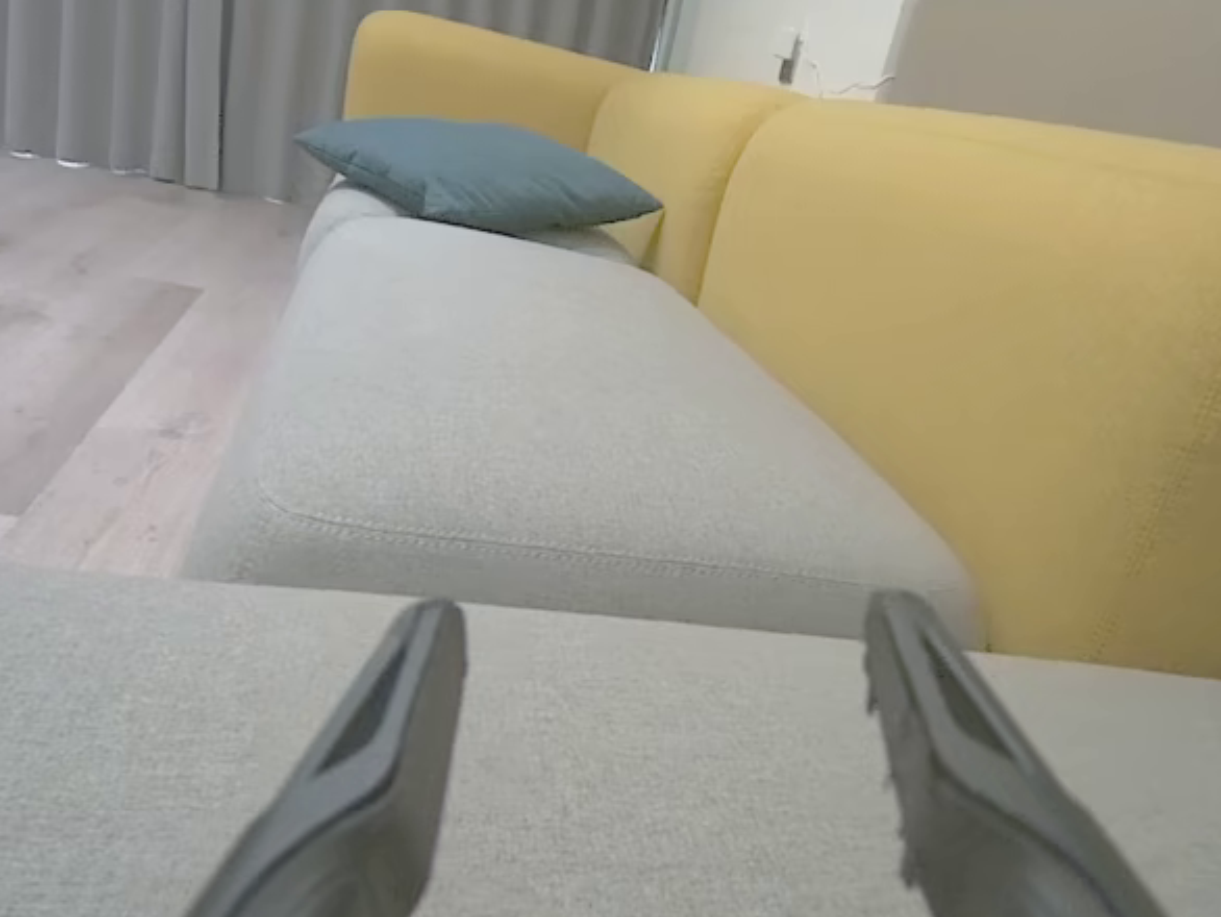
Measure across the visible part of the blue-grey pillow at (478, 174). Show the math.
Real size ≈ 64.8 cm
Opposite edges: (301, 145), (661, 205)
Apparent size = √((661 − 301)² + (205 − 145)²) = 365 px
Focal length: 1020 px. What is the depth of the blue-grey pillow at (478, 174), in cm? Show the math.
Distance from the camera = focal length × real size / apparent size = 1020 × 64.8 / 365 = 181.1 cm
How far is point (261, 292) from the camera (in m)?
2.34
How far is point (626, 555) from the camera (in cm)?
67.0
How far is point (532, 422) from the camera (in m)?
0.76
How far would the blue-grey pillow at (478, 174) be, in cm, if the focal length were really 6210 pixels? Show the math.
Distance from the camera = focal length × real size / apparent size = 6210 × 64.8 / 365 = 1102.5 cm
